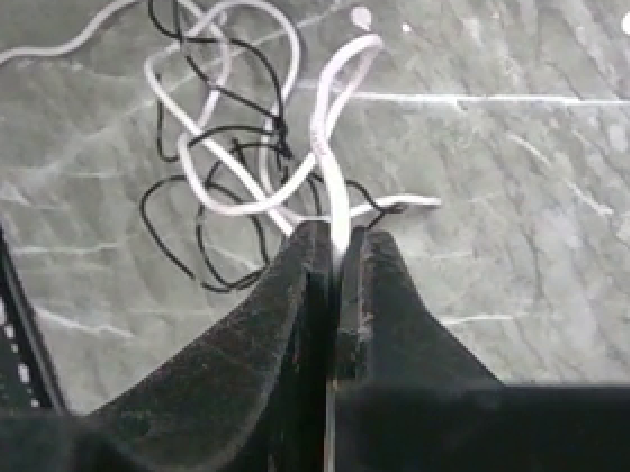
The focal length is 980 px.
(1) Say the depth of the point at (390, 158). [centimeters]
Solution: Approximately 33.0 centimeters
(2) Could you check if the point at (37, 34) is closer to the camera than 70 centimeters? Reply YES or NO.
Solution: YES
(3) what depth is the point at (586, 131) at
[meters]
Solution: Approximately 0.333 meters
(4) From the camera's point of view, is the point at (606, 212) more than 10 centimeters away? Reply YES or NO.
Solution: YES
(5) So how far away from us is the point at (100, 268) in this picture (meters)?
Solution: Approximately 0.329 meters
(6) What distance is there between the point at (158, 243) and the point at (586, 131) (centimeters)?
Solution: Approximately 15.1 centimeters
